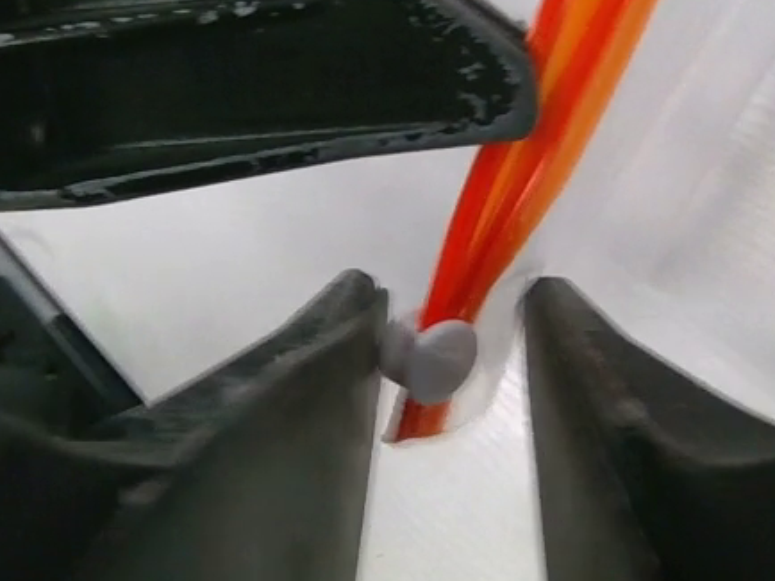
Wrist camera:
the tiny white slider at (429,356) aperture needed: 1.6 cm
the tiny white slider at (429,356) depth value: 12.9 cm
